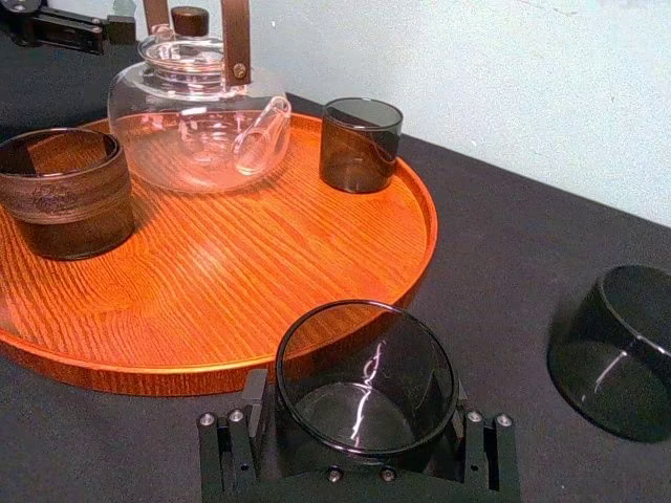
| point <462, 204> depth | 36 centimetres |
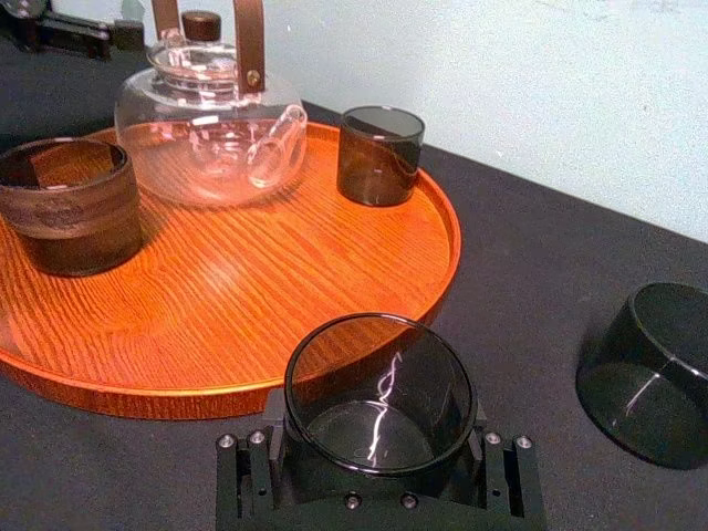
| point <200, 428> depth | 19 centimetres |
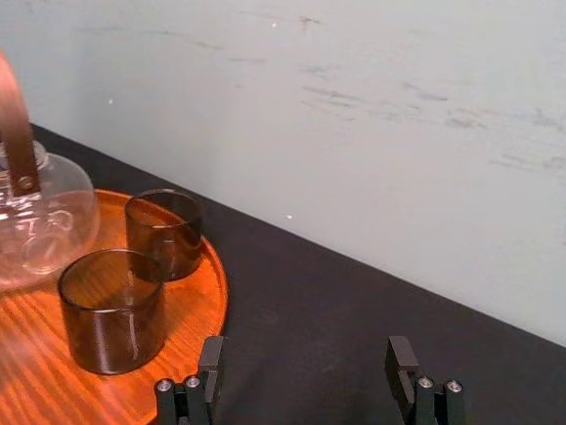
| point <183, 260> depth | 36 centimetres |
